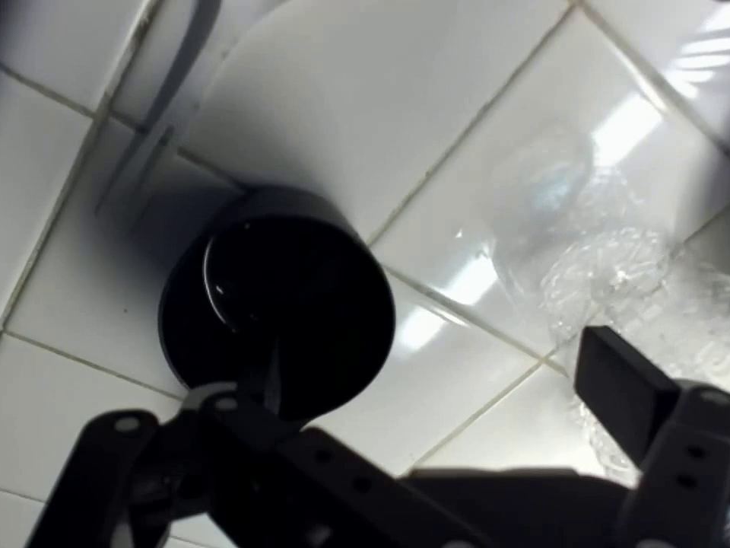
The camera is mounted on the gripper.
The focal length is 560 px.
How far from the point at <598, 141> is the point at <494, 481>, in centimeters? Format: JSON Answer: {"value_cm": 15.3}
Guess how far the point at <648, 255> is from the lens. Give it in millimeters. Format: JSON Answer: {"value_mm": 241}
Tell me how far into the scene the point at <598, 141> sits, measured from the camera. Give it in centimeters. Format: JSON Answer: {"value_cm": 20.9}
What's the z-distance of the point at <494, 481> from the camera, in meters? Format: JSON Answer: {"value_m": 0.096}
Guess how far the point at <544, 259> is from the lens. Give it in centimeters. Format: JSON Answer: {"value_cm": 23.8}
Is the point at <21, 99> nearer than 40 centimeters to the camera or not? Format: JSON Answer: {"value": true}
